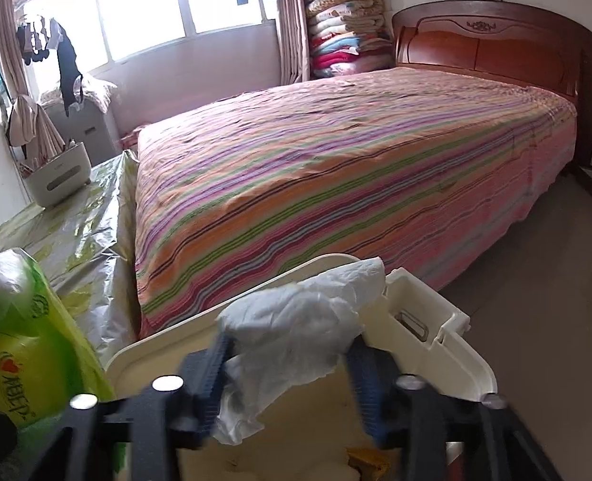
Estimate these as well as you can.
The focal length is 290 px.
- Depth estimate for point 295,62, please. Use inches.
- The depth is 96.7 in.
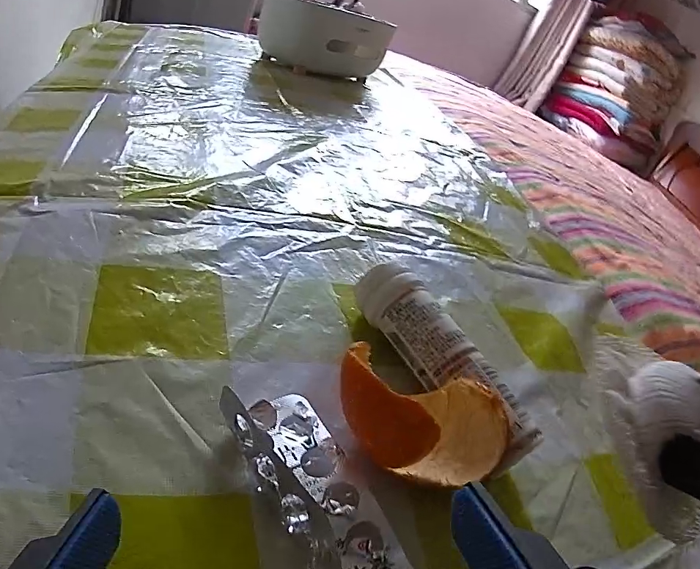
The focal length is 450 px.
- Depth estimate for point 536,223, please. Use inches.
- The depth is 17.6 in.
